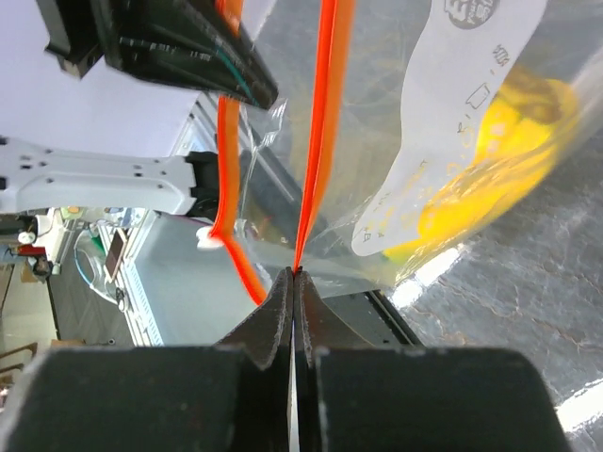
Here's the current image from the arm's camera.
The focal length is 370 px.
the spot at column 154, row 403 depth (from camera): 0.031 m
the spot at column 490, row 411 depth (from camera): 0.031 m
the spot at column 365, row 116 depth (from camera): 0.470 m
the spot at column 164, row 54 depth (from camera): 0.187 m
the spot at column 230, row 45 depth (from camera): 0.177 m
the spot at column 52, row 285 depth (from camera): 4.105 m
